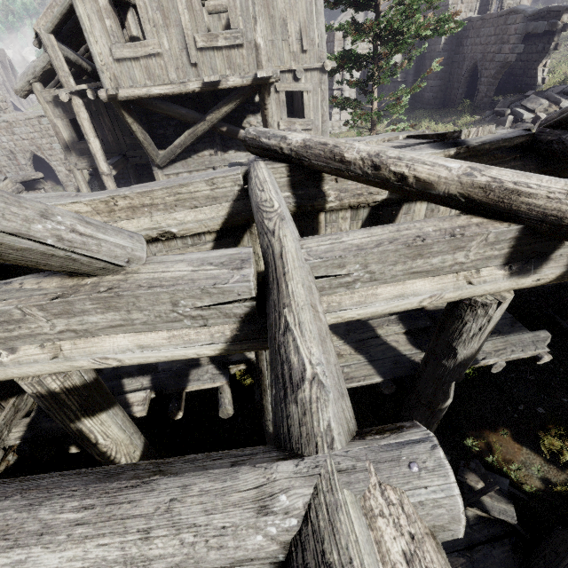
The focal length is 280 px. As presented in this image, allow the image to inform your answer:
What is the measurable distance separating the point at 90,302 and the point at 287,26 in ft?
38.8

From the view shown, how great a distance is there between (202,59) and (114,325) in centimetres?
911

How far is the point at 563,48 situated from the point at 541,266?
37.8 metres

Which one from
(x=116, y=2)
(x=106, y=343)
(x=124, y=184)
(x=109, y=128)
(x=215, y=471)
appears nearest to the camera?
(x=215, y=471)

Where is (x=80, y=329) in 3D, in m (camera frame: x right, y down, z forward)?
(-1.64, 0.37, 2.28)

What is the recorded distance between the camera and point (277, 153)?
168 inches

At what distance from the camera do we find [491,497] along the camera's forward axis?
13.7ft

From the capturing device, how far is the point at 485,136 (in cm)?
468

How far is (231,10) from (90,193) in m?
7.06

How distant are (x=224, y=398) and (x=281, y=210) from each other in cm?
343

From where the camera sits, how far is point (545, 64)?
1797 cm

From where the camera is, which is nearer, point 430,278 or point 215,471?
point 215,471

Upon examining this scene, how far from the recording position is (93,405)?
125 inches

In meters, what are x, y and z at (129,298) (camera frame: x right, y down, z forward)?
(-1.18, 0.11, 2.16)

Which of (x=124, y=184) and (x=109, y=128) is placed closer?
(x=109, y=128)

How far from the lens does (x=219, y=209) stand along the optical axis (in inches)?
174

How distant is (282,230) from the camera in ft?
8.61

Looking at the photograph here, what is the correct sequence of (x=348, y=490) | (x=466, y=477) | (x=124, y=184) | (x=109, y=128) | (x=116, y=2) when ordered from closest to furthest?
(x=348, y=490)
(x=466, y=477)
(x=116, y=2)
(x=109, y=128)
(x=124, y=184)

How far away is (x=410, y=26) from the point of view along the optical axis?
34.9ft

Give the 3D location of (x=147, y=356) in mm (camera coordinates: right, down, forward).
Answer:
(-1162, 617, 2422)

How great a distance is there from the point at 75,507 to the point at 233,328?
147 centimetres

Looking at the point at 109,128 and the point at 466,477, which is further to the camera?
the point at 109,128

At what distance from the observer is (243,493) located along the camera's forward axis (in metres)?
1.05
